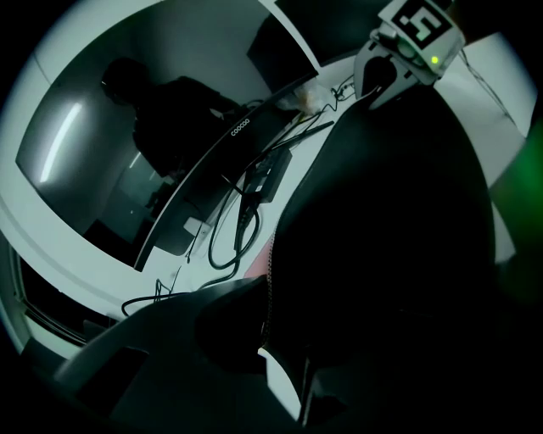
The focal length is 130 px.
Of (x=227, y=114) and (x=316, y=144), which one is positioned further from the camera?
(x=316, y=144)

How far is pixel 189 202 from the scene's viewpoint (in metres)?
0.246

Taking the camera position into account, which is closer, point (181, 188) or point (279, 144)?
point (181, 188)

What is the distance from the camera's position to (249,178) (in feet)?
0.827

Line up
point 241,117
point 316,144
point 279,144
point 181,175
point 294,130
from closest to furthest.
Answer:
point 181,175 < point 241,117 < point 316,144 < point 279,144 < point 294,130

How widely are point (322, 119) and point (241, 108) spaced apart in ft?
0.710

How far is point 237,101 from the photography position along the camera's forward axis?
0.565 feet

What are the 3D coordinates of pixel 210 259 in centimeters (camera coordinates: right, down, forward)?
(-12.0, 8.3, 22.1)

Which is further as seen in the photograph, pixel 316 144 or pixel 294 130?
pixel 294 130

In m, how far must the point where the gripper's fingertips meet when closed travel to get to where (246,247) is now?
0.086

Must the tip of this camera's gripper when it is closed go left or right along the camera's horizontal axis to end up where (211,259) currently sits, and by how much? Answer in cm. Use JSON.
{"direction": "left", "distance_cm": 12.7}

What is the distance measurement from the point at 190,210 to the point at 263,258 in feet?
0.740

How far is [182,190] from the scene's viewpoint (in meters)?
0.173

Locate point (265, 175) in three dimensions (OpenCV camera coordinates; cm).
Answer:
(-1.6, -6.8, 21.1)

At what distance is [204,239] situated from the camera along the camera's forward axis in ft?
0.932

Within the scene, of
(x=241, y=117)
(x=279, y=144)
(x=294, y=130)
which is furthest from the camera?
(x=294, y=130)

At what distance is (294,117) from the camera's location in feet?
1.172

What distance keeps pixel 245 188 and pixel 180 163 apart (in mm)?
122

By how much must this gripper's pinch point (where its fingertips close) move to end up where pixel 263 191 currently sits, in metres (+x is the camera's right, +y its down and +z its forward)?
(-0.025, -0.092, 0.090)

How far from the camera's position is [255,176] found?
231 mm

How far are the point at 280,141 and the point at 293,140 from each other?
0.050m

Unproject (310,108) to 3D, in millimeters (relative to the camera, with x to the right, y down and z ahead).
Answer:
(105, -321, 306)

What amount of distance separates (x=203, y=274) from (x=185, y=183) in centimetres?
16.9

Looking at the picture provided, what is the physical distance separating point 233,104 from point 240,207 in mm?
182

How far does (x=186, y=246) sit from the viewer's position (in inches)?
11.21

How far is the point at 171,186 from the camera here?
0.161 meters

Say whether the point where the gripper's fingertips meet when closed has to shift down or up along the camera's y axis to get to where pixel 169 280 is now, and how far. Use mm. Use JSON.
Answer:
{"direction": "down", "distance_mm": 138}
